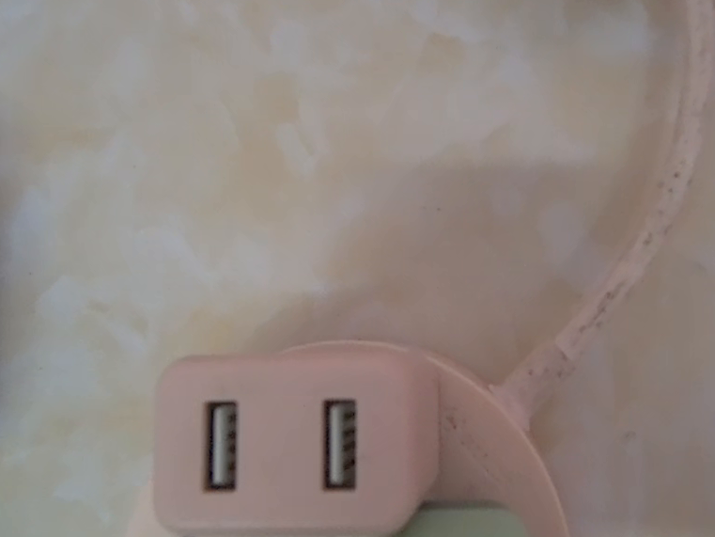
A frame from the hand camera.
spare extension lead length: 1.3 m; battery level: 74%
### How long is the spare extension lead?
1.3 m

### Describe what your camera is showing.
A pink block with two USB ports sits on a round pink base with a scuffed cord, on a cream marbled surface.

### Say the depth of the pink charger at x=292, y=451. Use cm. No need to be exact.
9

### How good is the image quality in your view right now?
The image is rather dim and slightly soft.

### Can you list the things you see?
USB charger, round base, cord, marbled surface

